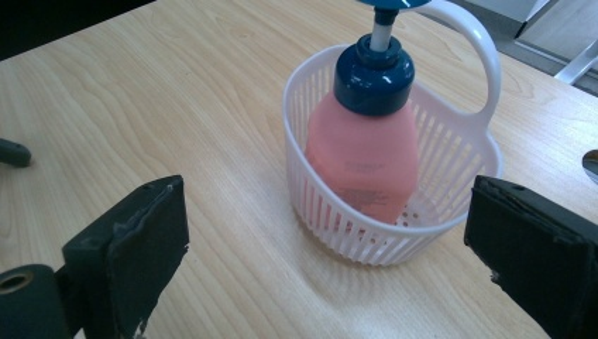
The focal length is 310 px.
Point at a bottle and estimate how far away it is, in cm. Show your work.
Location: (361, 132)
Edge pixels: (310, 115), (413, 115)
Span in pixels = 413 − 310 = 103 px
True span ≈ 5.6 cm
Depth = focal length × true span ÷ span in pixels = 310 × 5.6 ÷ 103 = 16.9 cm
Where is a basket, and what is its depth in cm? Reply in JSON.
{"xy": [460, 153], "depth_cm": 18.6}
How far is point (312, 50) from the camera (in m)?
0.367
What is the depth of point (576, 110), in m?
0.301
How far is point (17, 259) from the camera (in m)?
0.233
